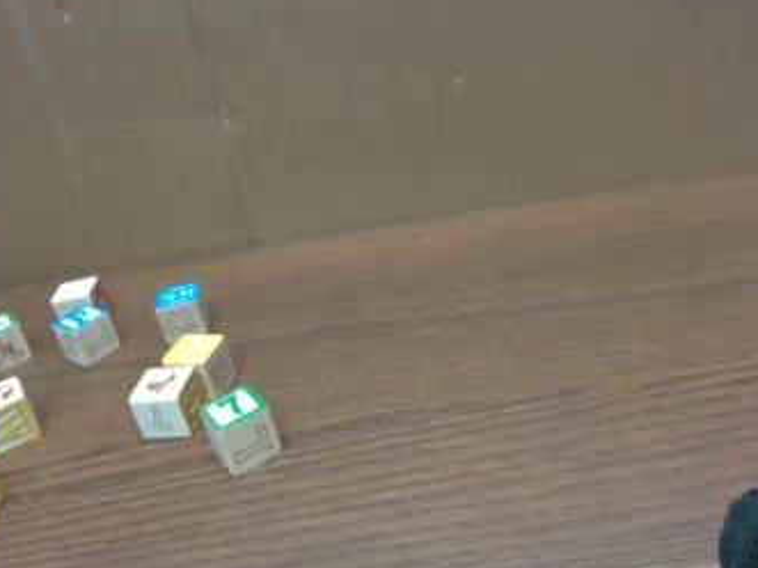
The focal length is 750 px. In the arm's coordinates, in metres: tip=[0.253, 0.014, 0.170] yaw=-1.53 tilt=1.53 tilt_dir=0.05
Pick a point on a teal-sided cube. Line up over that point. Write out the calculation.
Teal-sided cube: pixel (234, 415)
Spot straight below the gripper: below the image
Gap right in the image ≈ -0.104 m
Gap up in the image ≈ 0.234 m
Image right, in the arm's axes = (cos(yaw), sin(yaw)) = (cos(-1.53), sin(-1.53)) = (0.041, -0.999)
Image up, in the arm's axes = (-sin(yaw), cos(yaw)) = (0.999, 0.041)
Move = gap right · image right + gap up · image up = -0.104 · (0.041, -0.999) + 0.234 · (0.999, 0.041) = (0.230, 0.113) m
New position = tip + move = (0.253, 0.014) + (0.230, 0.113) = (0.483, 0.127) m
Distance to move = √(0.230² + 0.113²) = 0.256 m
Lined up to begin with (within 0.02 m)? 0.256 ≥ 0.02, so no
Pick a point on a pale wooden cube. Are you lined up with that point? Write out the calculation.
Pale wooden cube: pixel (170, 395)
Spot straight below the gripper: below the image
Gap right in the image ≈ -0.146 m
Gap up in the image ≈ 0.265 m
Image right, in the arm's axes = (cos(yaw), sin(yaw)) = (cos(-1.53), sin(-1.53)) = (0.041, -0.999)
Image up, in the arm's axes = (-sin(yaw), cos(yaw)) = (0.999, 0.041)
Move = gap right · image right + gap up · image up = -0.146 · (0.041, -0.999) + 0.265 · (0.999, 0.041) = (0.259, 0.157) m
New position = tip + move = (0.253, 0.014) + (0.259, 0.157) = (0.512, 0.171) m
Distance to move = √(0.259² + 0.157²) = 0.303 m
Lined up (within 0.02 m)? 0.303 ≥ 0.02, so no
